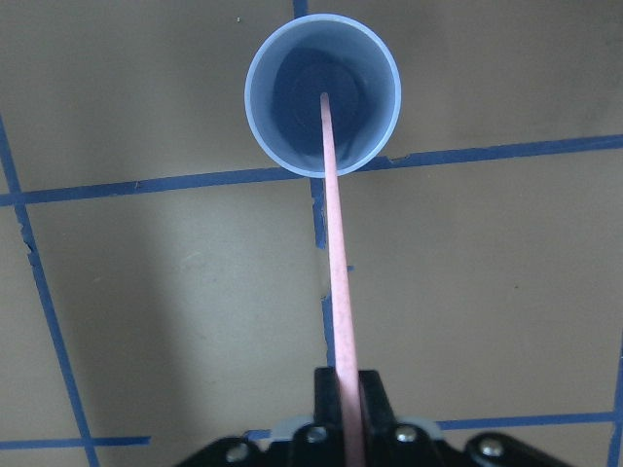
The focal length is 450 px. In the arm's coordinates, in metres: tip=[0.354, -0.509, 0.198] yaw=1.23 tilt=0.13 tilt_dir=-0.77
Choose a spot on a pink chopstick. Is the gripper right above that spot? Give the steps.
Pink chopstick: pixel (347, 369)
Where the gripper would land: (342, 246)
Error right in the image ≈ 0.000 m
Error up in the image ≈ 0.014 m, after correcting for the viewing angle (in raw pixels, the point is below the landing spot)
Image right, in the arm's axes = (cos(yaw), sin(yaw)) = (cos(1.23), sin(1.23)) = (0.334, 0.942)
Image up, in the arm's axes = (-sin(yaw), cos(yaw)) = (-0.942, 0.334)
Move = error right * image right + error up * image up = 0.000 * (0.334, 0.942) + 0.014 * (-0.942, 0.334) = (-0.013, 0.005) m
New position = tip + move = (0.354, -0.509) + (-0.013, 0.005) = (0.341, -0.504) m
Length of the move = sqrt((-0.013)^2 + 0.005^2) = 0.014 m
Lined up (within 0.02 m)? 0.014 < 0.02, so yes
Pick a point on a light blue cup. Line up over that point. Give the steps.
Light blue cup: pixel (316, 53)
Where the gripper would land: (342, 246)
Error right in the image ≈ -0.016 m
Error up in the image ≈ 0.140 m
Image right, in the arm's axes = (cos(yaw), sin(yaw)) = (cos(1.23), sin(1.23)) = (0.334, 0.942)
Image up, in the arm's axes = (-sin(yaw), cos(yaw)) = (-0.942, 0.334)
Move = error right * image right + error up * image up = -0.016 * (0.334, 0.942) + 0.140 * (-0.942, 0.334) = (-0.137, 0.032) m
New position = tip + move = (0.354, -0.509) + (-0.137, 0.032) = (0.217, -0.477) m
Length of the move = sqrt((-0.137)^2 + 0.032^2) = 0.141 m
Already lined up (within 0.02 m)? 0.141 >= 0.02, so no
